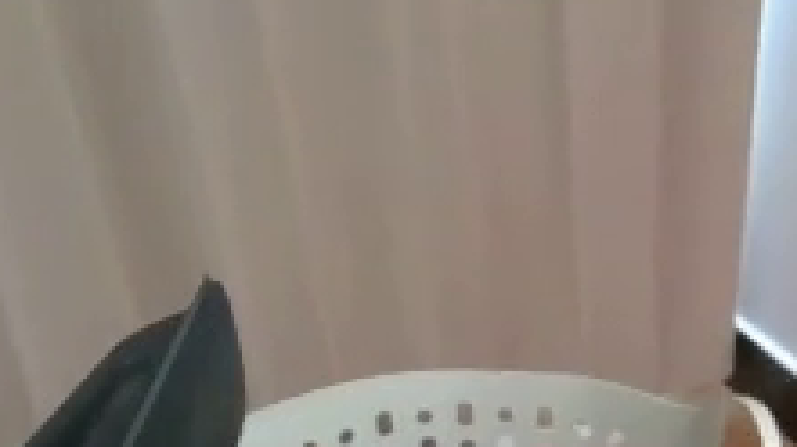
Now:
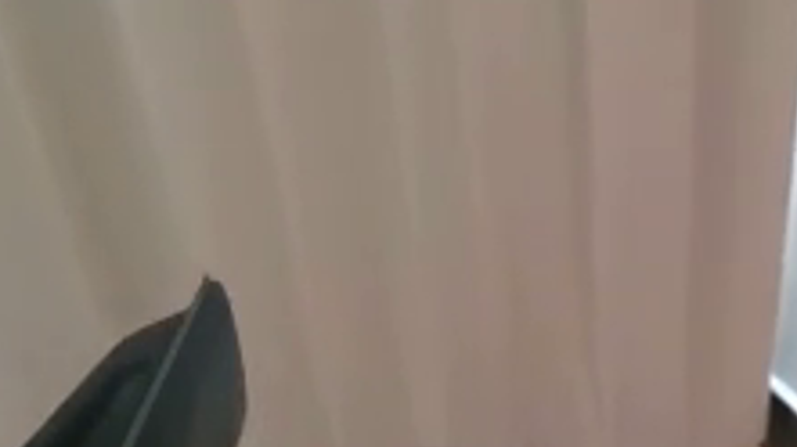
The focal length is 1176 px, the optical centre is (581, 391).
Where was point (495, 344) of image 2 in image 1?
[486, 285]
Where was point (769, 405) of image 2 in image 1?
[735, 343]
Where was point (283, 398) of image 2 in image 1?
[295, 348]
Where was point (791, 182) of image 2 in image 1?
[755, 129]
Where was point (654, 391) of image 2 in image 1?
[631, 331]
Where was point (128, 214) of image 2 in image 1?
[152, 158]
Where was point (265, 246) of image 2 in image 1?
[276, 190]
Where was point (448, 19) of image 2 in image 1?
out of view
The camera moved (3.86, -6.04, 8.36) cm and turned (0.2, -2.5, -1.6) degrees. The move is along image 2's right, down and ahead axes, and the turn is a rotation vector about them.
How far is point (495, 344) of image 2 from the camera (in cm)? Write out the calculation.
Match in image 1: (486, 285)
Lens distortion: small
With the camera's turn undone = (486, 285) rotated by (-0.2, 2.5, 1.6) degrees = (540, 288)
Shift in y = 288 − 344 = -56 px
Pixels from centre = 288 − 391 = -103 px
Depth = (focal length × move down − pixels from centre × move ahead) / shift = (1176 × (-6.04) − (-103) × 8.36) / (-56) = (-7103.04 − (-861.08)) / (-56) = -6241.96 / (-56) = 111.5 cm
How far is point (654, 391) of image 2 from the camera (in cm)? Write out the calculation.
Match in image 1: (631, 331)
Lens distortion: small
With the camera's turn undone = (631, 331) rotated by (-0.2, 2.5, 1.6) degrees = (684, 337)
Shift in y = 337 − 391 = -54 px
Pixels from centre = 337 − 391 = -54 px
Depth = (focal length × move down − pixels from centre × move ahead) / shift = (1176 × (-6.04) − (-54) × 8.36) / (-54) = (-7103.04 − (-451.44)) / (-54) = -6651.6 / (-54) = 123.2 cm
